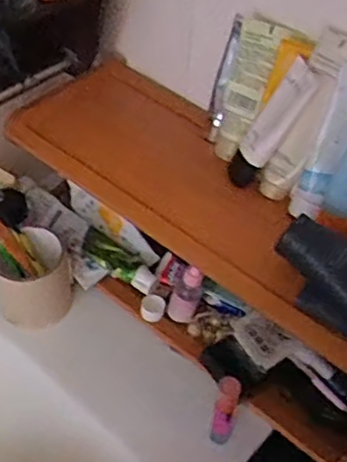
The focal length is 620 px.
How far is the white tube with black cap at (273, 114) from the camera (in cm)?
61.5
